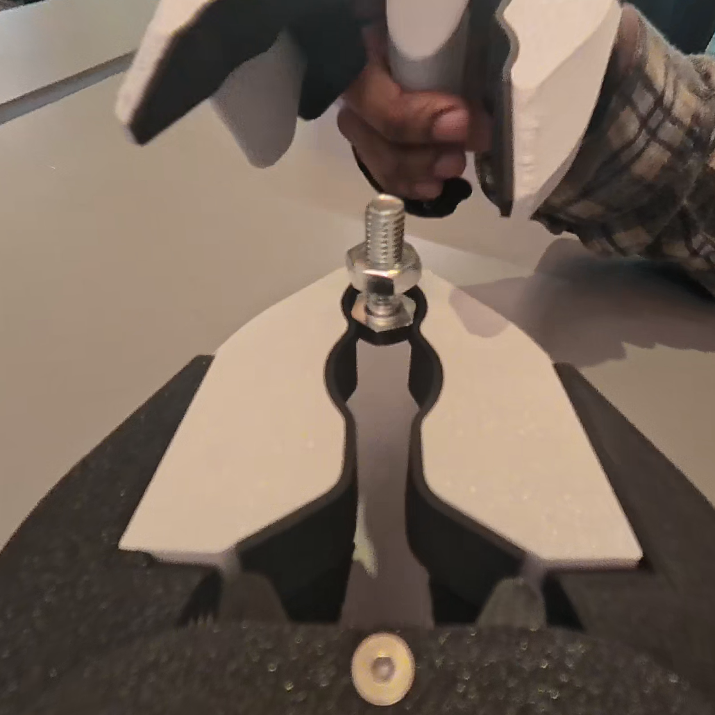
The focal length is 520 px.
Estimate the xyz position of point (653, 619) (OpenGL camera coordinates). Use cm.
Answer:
(3.3, -2.9, -5.9)

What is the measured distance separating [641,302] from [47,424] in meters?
0.343

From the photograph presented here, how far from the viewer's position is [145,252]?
0.307 m

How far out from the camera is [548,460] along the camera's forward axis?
76mm

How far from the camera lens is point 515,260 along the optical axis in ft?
1.145

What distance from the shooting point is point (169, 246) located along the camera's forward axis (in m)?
0.314

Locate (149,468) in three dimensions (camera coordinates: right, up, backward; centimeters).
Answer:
(-2.9, -1.5, -7.7)

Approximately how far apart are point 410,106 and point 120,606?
162 millimetres

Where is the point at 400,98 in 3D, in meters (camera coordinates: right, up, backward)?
(0.015, 0.090, -0.170)

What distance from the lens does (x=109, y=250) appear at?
11.97 inches

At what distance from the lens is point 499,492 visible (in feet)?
0.236

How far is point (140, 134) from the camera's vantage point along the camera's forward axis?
10.6 centimetres

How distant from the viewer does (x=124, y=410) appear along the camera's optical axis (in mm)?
235

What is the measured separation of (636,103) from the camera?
231 mm
